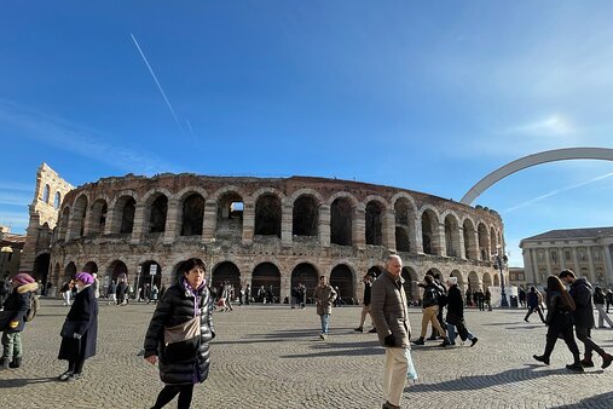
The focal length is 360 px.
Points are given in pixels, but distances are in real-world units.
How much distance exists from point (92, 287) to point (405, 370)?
4.89 m

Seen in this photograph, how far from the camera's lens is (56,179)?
4009 cm

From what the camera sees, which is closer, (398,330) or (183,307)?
(183,307)

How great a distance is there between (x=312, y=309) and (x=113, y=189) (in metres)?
19.2

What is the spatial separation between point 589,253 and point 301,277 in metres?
74.7

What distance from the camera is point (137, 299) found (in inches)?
1008

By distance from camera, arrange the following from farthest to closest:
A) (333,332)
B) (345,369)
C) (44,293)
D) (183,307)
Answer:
(44,293)
(333,332)
(345,369)
(183,307)

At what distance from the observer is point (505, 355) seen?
7.75 m

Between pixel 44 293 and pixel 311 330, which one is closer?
pixel 311 330

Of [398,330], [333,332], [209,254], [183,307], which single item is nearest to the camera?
[183,307]

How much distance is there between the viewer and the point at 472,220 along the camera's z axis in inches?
1367

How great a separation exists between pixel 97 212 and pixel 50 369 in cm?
2747

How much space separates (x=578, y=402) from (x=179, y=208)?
26.3 meters

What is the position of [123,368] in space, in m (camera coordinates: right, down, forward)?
(-3.15, 2.84, 6.11)

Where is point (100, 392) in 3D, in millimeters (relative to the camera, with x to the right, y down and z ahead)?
(-2758, 2529, 4734)

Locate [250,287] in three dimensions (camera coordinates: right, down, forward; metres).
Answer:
(-4.00, 5.98, 25.61)

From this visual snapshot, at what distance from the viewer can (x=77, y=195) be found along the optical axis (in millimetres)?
31002

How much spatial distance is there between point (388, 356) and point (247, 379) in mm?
2578

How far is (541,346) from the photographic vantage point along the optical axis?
353 inches

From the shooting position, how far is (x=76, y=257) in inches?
1086

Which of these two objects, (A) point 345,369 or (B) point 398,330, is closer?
(B) point 398,330

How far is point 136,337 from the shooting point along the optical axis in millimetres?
9522

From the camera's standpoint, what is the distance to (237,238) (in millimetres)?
26400
